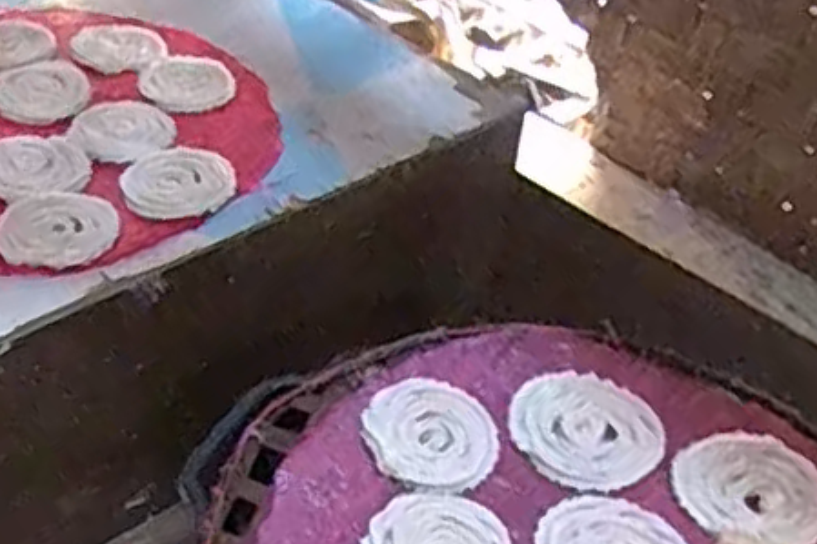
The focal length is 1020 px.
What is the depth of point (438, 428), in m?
0.588
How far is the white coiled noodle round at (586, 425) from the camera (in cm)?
59.7
